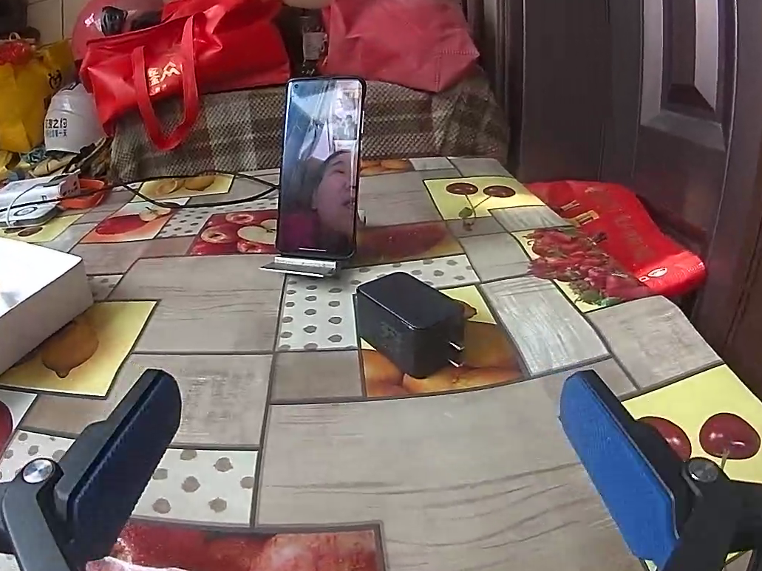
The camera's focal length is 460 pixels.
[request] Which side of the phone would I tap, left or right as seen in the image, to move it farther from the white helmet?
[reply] left
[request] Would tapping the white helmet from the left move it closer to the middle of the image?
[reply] yes
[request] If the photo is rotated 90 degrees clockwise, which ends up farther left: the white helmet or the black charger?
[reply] the black charger
